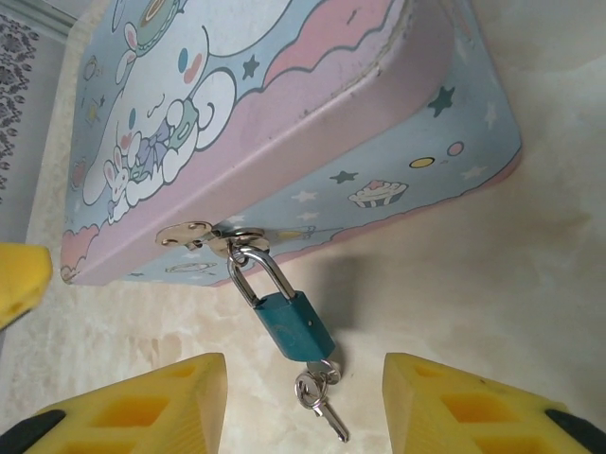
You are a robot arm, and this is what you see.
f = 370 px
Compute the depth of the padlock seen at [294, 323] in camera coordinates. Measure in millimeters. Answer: 128
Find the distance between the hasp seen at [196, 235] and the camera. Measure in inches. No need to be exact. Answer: 4
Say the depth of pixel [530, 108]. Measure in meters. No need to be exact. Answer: 0.11
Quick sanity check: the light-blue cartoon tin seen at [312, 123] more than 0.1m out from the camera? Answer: no
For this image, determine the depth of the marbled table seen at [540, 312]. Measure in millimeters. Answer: 101
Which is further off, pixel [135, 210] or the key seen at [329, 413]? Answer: key seen at [329, 413]
